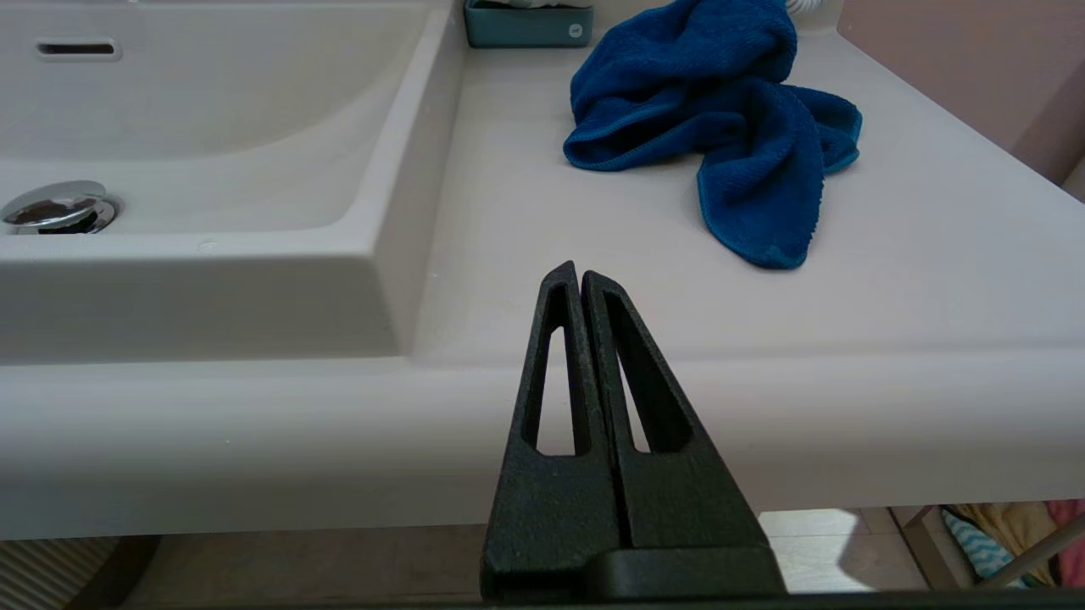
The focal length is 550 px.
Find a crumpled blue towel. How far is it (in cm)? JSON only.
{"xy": [720, 119], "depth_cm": 33.9}
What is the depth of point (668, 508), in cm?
7.4
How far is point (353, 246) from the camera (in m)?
0.200
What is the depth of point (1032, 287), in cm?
26.2
